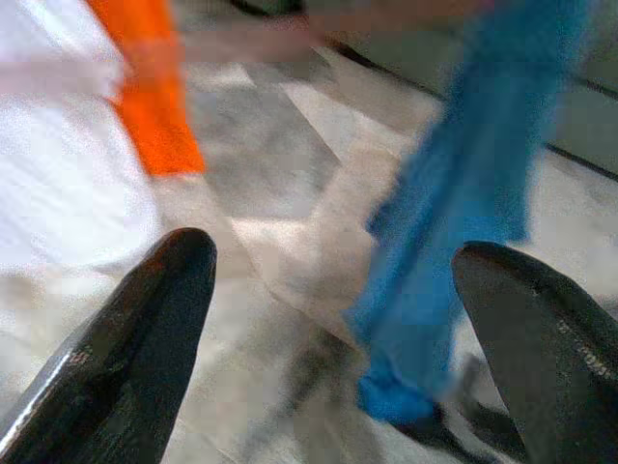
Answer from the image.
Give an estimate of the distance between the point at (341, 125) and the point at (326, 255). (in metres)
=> 0.384
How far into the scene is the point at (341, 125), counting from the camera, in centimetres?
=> 102.0
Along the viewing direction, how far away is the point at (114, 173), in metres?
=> 0.706
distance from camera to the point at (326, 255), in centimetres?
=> 83.1
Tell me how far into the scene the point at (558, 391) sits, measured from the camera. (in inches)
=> 2.6
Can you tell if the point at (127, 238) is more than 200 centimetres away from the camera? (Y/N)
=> N
